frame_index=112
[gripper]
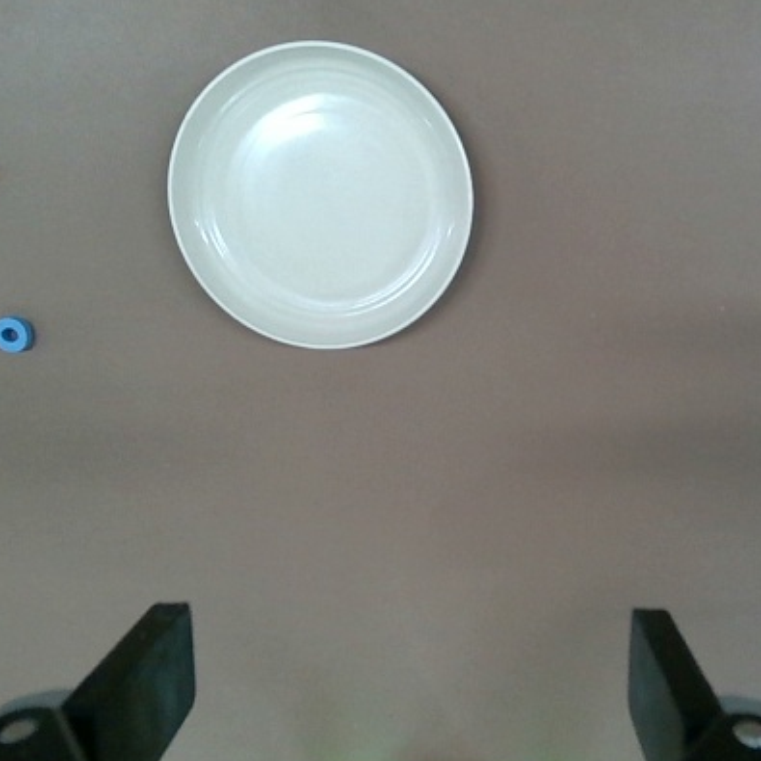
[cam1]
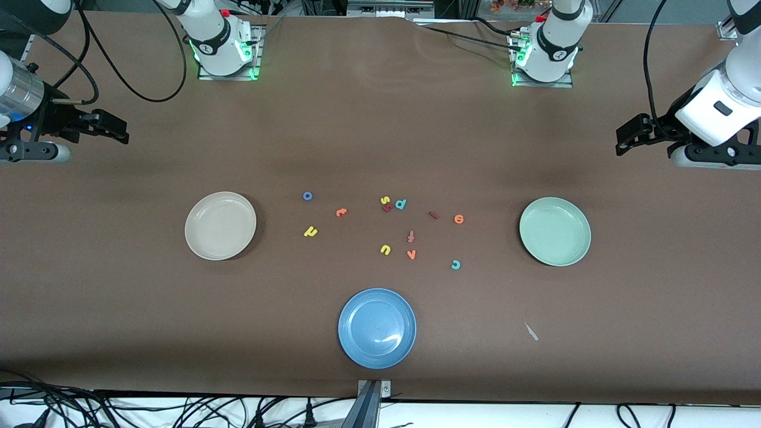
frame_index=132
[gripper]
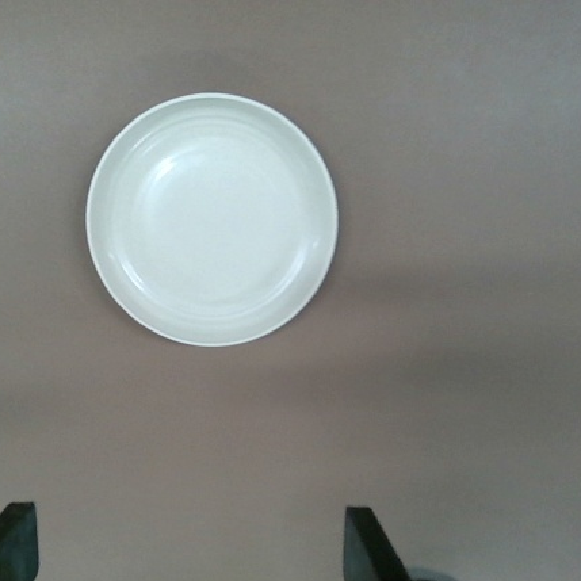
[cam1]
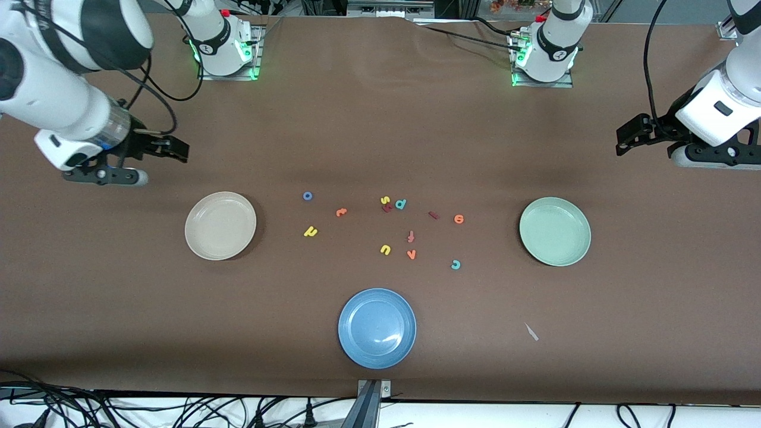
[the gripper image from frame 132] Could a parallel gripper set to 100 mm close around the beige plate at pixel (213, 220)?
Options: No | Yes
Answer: No
